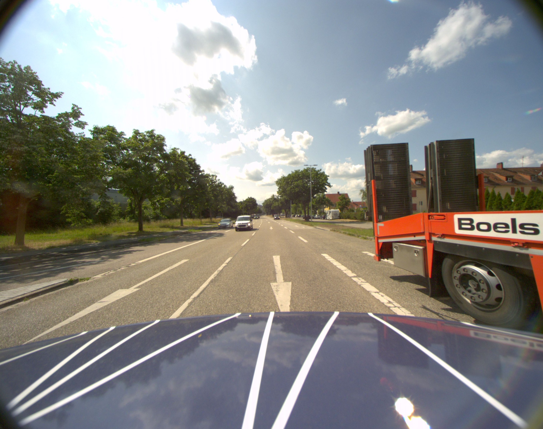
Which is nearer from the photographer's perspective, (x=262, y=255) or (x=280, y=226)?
(x=262, y=255)

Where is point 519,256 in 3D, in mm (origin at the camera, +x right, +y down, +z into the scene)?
(2386, 387, 1840)

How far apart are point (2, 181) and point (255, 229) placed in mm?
18956

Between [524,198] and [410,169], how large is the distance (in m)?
23.0

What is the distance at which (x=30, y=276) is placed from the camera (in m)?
6.35

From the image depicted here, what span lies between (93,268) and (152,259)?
190 centimetres

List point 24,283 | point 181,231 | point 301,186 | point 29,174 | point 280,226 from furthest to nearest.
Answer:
point 301,186, point 280,226, point 181,231, point 29,174, point 24,283

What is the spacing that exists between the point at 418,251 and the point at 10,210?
124 feet

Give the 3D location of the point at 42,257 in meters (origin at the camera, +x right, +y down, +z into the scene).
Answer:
(-10.95, 1.95, 9.06)

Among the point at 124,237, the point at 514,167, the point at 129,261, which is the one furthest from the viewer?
the point at 514,167

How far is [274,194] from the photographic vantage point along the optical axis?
7618cm

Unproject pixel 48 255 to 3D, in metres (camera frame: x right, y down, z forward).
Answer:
(-11.08, 1.94, 9.42)

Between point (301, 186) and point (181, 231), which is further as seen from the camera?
point (301, 186)

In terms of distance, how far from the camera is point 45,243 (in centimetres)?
1321

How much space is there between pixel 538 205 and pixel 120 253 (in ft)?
102

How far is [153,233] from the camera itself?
21.7 meters

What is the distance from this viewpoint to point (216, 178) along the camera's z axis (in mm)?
53176

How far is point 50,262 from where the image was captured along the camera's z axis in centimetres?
835

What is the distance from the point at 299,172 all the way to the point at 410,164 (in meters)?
37.8

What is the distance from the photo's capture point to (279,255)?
796cm

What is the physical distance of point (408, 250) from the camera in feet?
11.4

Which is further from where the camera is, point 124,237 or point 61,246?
point 124,237

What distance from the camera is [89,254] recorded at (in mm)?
9810
